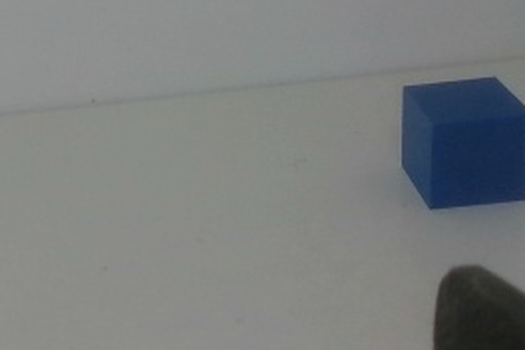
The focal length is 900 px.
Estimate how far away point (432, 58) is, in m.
0.644
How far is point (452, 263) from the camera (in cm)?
43.7
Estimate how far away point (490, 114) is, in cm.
46.0
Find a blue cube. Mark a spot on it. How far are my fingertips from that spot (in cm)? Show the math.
Where the fingertips would meet: at (168, 348), depth ≈ 11.9 cm
Blue cube: at (468, 122), depth ≈ 45.5 cm
Forward = object depth - fingertip depth = 45.5 - 11.9 = 33.6 cm
Right of the fingertips ≈ 16.2 cm
Down from the fingertips ≈ -2.7 cm
Straight-line distance = sqrt(forward^2 + right^2 + down^2) = sqrt(33.6^2 + 16.2^2 + (-2.7)^2) = 37.4 cm
